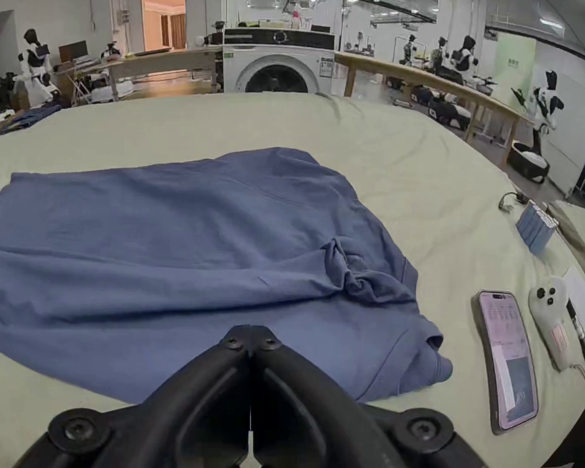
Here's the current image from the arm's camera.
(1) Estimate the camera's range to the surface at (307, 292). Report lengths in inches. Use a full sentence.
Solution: The distance between the camera and the surface at (307, 292) comes out to 8.4 inches.
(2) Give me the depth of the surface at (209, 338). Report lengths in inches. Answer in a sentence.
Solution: The surface at (209, 338) has a depth from the camera of 6.9 inches.
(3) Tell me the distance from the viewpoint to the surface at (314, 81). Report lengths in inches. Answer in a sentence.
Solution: The distance from the camera to the surface at (314, 81) is 46.1 inches.
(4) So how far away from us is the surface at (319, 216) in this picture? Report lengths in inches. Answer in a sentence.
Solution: The z-distance from the camera to the surface at (319, 216) is 11.2 inches.
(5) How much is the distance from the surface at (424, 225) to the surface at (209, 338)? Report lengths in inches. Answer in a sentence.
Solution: The segment joining the surface at (424, 225) and the surface at (209, 338) has a length of 12.0 inches.
